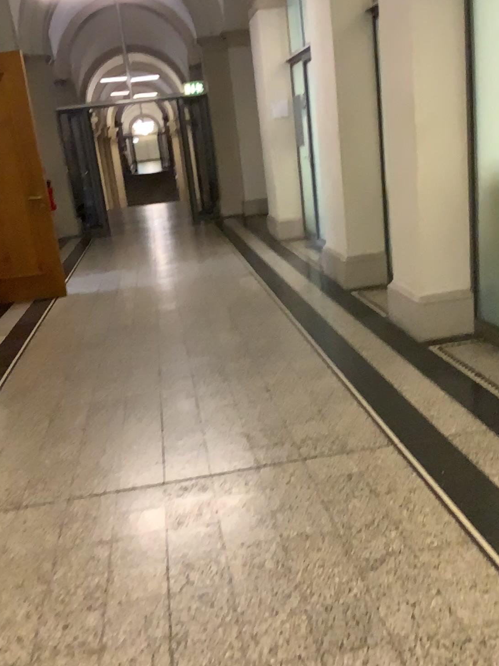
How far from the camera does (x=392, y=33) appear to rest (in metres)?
4.23

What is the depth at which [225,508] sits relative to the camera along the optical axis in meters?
2.81

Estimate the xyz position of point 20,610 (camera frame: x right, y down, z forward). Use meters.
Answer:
(-0.73, 0.89, 2.29)

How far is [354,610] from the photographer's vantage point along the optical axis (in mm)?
2114

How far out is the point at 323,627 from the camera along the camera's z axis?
2056mm

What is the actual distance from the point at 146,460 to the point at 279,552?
3.47ft

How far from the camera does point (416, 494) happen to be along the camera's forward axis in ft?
8.98

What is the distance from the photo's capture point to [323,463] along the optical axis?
3.09 m

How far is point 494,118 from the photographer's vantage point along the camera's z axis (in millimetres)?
4075

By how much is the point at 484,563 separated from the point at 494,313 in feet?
7.43

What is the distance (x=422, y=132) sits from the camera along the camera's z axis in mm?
4309

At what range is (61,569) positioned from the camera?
2.50m

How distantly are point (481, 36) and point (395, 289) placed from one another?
1567 mm

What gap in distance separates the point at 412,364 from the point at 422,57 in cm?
177

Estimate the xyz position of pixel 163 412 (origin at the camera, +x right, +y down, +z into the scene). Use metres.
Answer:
(-0.46, 0.43, 3.91)

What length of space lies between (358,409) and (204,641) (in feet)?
5.86

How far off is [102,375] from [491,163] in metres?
2.67

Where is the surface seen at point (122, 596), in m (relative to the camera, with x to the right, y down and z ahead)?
(-0.41, 0.85, 2.30)
